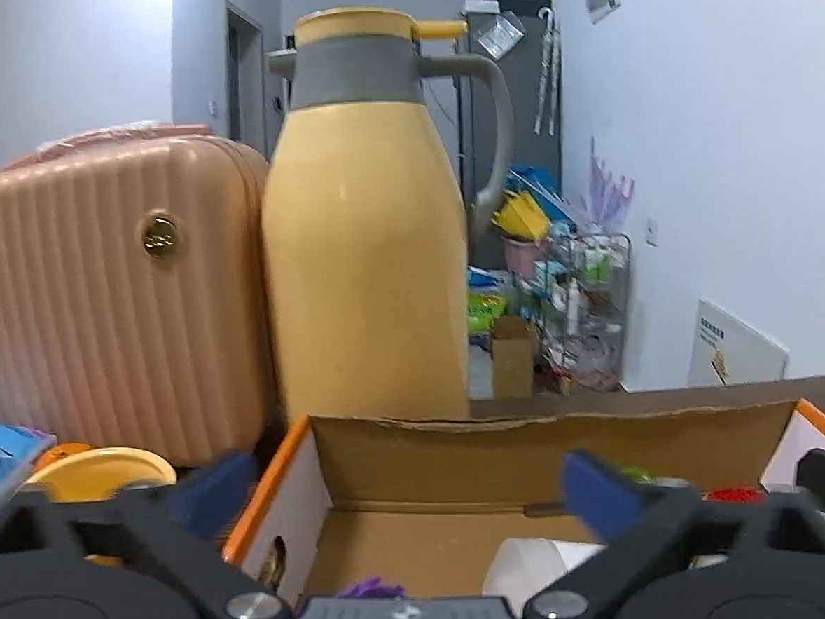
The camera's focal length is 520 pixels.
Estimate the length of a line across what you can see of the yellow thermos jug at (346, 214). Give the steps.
Real span ≈ 14.7 cm
Edge pixels: (262, 210), (489, 221)
Span in pixels = √((489 − 262)² + (221 − 210)²) = 227 px
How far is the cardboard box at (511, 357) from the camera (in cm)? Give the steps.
Real span ≈ 16.9 cm
Edge pixels: (491, 357), (534, 357)
Span in pixels = 534 − 491 = 43 px
Depth = focal length × real span ÷ span in pixels = 520 × 16.9 ÷ 43 = 204.4 cm
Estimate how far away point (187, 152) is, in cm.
28.0
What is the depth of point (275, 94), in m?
3.999
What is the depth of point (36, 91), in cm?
212.4
